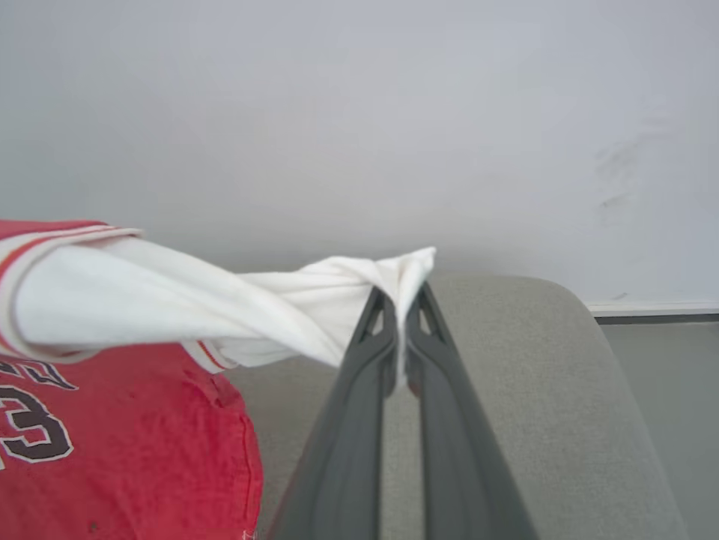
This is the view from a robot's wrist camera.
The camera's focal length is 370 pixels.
The spot at 359,81 and the pale wall at 398,112 are 6.1 cm apart.
The spot at 538,102 and the spot at 425,121 are 14.8 cm apart.
The spot at 199,231 and the spot at 642,387 are 83.6 cm apart.
